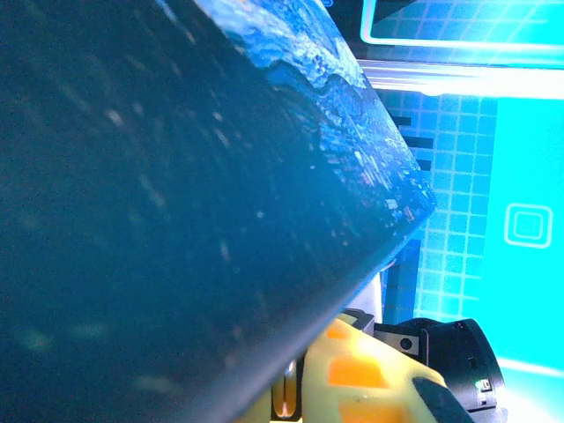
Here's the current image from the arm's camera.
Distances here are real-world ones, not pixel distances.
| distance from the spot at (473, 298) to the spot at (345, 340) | 64 centimeters |
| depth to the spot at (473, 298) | 61 centimeters |
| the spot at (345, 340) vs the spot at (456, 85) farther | the spot at (456, 85) |
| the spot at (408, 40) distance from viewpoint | 58 centimeters |
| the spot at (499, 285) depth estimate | 61 centimeters |
